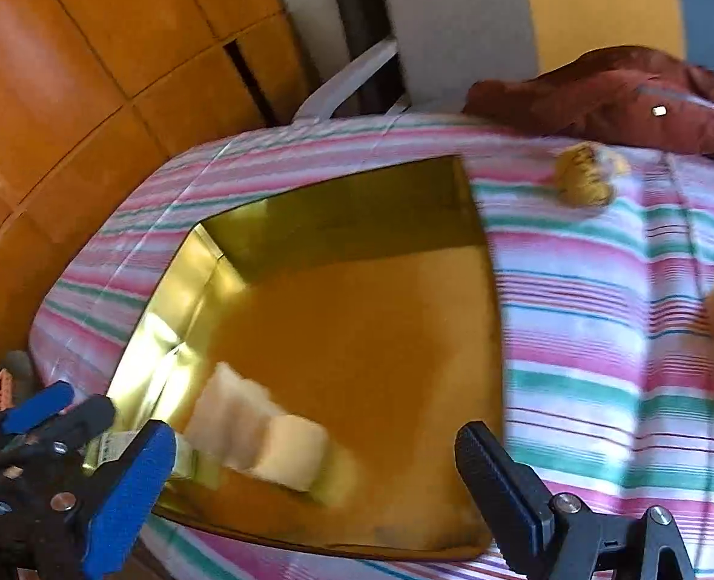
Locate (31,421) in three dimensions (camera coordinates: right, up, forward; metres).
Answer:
(-0.203, -0.080, 0.157)

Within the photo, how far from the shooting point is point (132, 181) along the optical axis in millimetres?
794

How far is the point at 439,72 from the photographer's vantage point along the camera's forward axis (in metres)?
0.837

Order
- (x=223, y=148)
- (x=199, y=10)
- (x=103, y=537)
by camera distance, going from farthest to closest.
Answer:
(x=199, y=10) → (x=223, y=148) → (x=103, y=537)

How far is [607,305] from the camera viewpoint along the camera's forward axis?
0.211m

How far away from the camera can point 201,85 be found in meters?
0.904

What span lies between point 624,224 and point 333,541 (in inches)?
12.44

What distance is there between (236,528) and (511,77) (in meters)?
0.980

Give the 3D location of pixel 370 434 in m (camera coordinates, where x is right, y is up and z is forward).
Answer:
(0.009, -0.087, 0.213)

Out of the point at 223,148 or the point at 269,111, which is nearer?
the point at 223,148

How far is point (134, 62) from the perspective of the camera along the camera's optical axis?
27.84 inches

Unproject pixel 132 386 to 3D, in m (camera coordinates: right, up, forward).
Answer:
(-0.183, -0.077, 0.258)

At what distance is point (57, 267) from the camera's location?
0.650 metres

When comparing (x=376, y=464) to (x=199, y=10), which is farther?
(x=199, y=10)

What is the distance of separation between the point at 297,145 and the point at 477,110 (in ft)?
0.846

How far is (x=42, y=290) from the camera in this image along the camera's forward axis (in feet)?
2.044

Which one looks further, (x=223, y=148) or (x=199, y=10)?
(x=199, y=10)

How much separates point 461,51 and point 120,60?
85.0 cm

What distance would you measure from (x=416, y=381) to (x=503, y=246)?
0.127 metres

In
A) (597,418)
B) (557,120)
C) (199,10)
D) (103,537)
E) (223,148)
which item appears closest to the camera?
(103,537)

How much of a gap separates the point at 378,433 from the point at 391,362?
4.8 cm

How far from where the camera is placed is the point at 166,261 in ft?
1.405

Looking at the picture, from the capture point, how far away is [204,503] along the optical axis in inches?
8.21
